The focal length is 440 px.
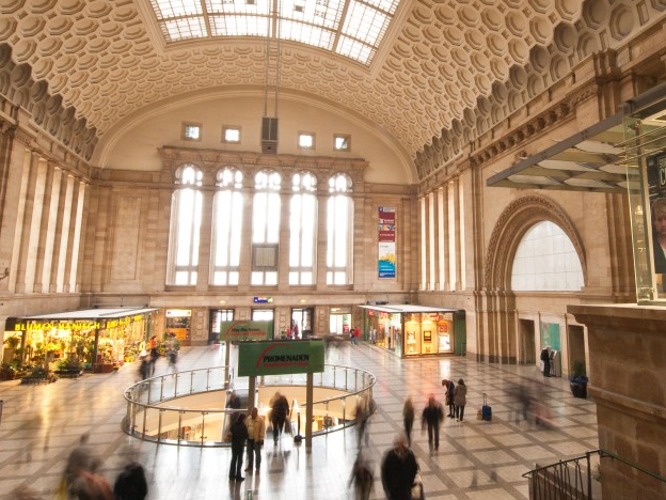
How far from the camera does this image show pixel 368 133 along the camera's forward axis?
3411 cm

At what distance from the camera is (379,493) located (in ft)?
25.9

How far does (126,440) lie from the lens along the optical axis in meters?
10.9

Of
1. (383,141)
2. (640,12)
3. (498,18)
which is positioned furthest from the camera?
(383,141)

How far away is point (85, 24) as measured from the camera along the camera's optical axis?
20.9 metres

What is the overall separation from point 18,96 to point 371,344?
23772 millimetres

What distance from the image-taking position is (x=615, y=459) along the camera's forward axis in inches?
208

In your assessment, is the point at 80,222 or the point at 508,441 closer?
the point at 508,441

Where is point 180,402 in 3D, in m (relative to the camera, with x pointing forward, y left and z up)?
(14.83, 4.97, -4.92)

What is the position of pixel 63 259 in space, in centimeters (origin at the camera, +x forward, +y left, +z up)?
(2635, 1585, -46)

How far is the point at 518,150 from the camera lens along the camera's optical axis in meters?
20.3

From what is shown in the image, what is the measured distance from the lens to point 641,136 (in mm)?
6531

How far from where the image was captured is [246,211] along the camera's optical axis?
31965 millimetres

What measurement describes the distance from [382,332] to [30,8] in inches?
967

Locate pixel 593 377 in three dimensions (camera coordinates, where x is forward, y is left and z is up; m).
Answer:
(5.76, -3.36, -1.63)

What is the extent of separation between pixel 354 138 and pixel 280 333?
1569cm

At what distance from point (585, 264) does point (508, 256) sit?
602 cm

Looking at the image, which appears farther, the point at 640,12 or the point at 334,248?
the point at 334,248

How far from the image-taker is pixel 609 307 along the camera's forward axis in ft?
18.0

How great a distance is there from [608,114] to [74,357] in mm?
23376

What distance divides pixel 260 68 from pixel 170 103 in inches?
278

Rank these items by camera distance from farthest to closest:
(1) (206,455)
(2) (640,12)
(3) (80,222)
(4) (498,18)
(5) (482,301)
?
(3) (80,222), (5) (482,301), (4) (498,18), (2) (640,12), (1) (206,455)

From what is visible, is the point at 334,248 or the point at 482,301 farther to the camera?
the point at 334,248
